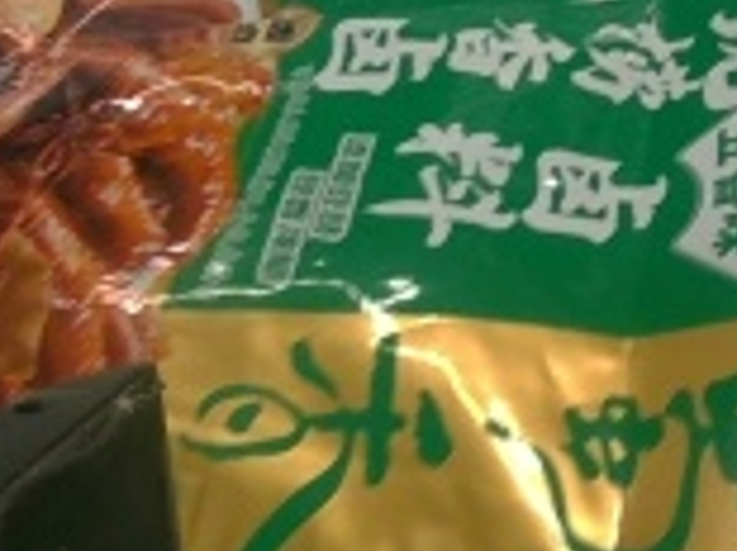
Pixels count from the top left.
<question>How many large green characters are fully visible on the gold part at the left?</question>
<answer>There is one large green character at the left of the gold part, though its lower edge may be cut off.</answer>
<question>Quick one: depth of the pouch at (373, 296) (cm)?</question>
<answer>Close to 18.1 cm.</answer>
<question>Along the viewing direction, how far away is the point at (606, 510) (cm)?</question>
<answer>It's 14.8 cm away.</answer>
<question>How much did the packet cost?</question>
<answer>The photo doesn't show a price, so I can't tell what it cost.</answer>
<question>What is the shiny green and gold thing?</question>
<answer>A food packet</answer>
